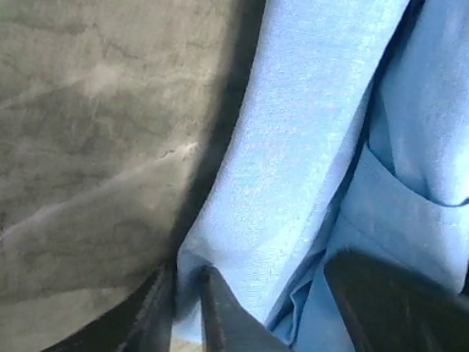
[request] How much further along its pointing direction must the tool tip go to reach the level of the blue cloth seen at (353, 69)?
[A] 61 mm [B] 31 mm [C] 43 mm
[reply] [B]
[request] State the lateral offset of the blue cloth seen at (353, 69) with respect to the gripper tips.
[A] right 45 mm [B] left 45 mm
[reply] [A]
